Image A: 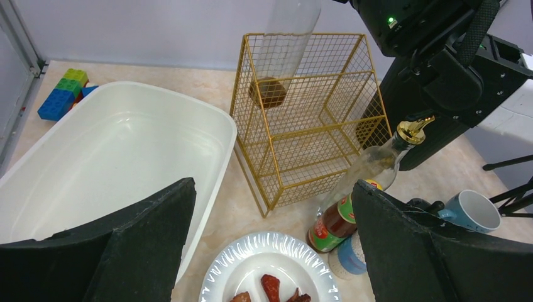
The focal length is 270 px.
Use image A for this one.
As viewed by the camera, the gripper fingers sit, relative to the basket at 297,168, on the left.
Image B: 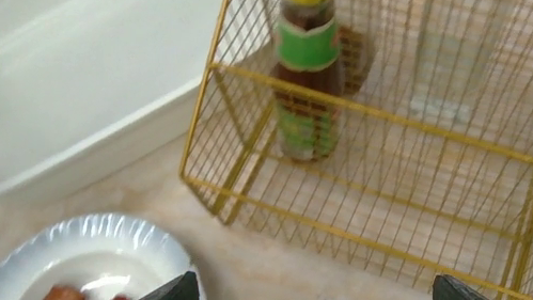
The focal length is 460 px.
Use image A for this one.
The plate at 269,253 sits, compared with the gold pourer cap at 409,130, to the left in the photo.
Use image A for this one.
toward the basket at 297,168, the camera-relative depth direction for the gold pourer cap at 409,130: farther
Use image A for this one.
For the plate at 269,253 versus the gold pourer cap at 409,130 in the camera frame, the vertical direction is down.
